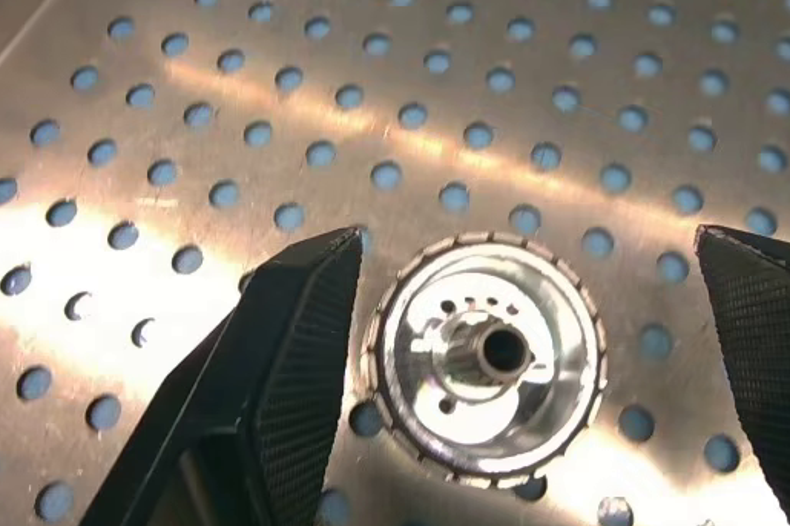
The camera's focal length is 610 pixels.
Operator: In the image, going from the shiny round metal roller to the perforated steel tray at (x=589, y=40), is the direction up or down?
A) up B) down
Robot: A)
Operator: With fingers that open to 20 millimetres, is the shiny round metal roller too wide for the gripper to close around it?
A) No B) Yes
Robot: B)
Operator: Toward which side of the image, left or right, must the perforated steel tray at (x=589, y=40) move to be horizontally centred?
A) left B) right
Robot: A)
